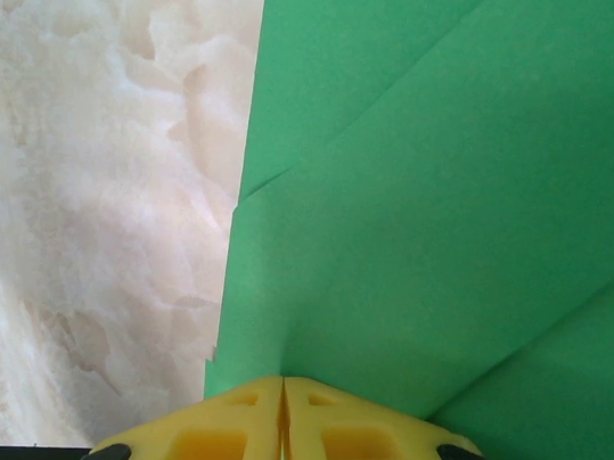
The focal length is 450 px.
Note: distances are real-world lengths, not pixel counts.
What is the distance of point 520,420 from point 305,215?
4.4 cm

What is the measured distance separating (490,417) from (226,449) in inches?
1.60

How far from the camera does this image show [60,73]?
0.412ft

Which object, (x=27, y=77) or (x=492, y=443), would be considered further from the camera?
(x=27, y=77)

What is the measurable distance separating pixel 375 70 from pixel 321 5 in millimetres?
14

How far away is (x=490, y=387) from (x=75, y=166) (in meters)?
0.124

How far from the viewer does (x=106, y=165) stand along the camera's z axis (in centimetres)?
12.0

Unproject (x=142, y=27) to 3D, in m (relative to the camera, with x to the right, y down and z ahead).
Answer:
(-0.037, -0.045, 0.098)

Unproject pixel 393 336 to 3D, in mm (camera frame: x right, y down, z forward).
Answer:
(14, 17, 72)

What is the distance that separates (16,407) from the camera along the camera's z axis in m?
0.232

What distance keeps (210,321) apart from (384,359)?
47 mm

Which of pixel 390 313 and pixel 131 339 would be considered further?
pixel 131 339

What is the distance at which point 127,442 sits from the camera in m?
0.063

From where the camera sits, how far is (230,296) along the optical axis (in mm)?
96

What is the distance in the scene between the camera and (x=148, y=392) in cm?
13.3

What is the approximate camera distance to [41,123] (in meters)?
0.140

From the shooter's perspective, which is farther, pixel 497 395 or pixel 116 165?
pixel 116 165

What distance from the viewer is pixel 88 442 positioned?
0.174 meters

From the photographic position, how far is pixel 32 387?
20.7 cm

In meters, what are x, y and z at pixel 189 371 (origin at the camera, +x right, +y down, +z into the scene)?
(-0.031, 0.037, 0.115)

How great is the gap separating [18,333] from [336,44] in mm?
208

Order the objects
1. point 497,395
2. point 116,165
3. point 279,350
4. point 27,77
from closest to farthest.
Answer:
point 497,395, point 279,350, point 116,165, point 27,77

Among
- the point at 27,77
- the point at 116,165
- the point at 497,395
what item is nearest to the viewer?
the point at 497,395
